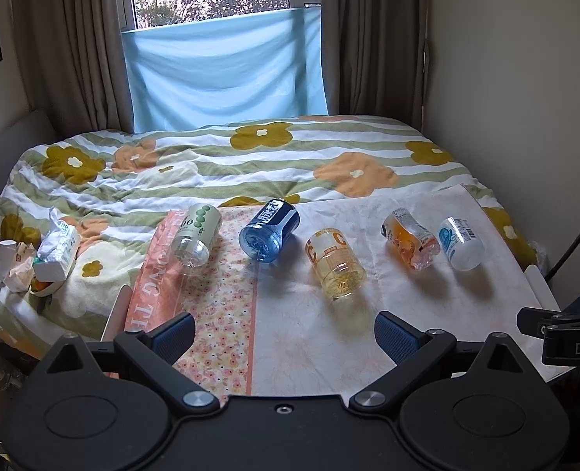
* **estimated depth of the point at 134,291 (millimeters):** 382
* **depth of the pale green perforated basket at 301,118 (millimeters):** Not in this picture.
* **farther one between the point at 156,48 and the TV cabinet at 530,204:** Not in this picture.
